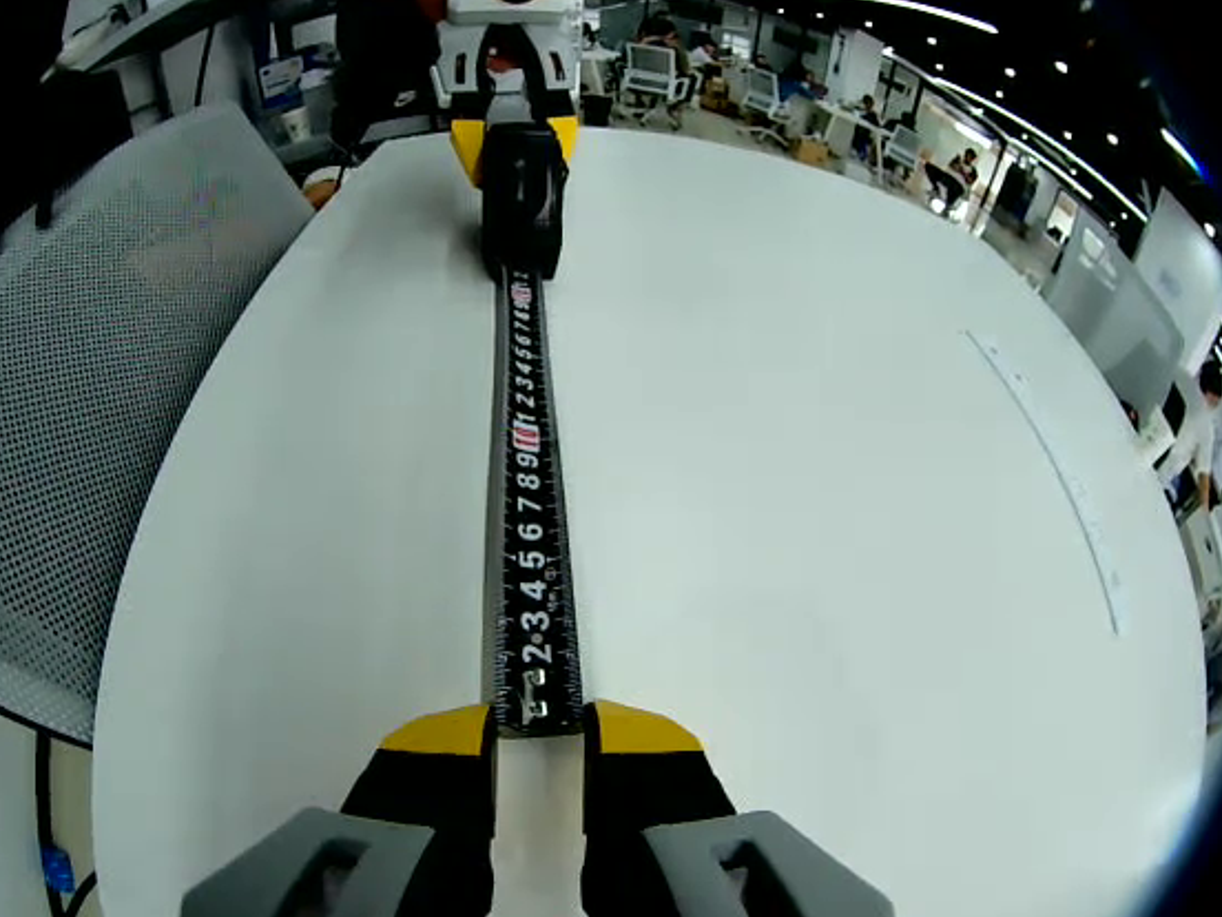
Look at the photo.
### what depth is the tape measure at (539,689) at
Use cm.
11.5 centimetres.

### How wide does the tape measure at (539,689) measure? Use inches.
0.9 inches.

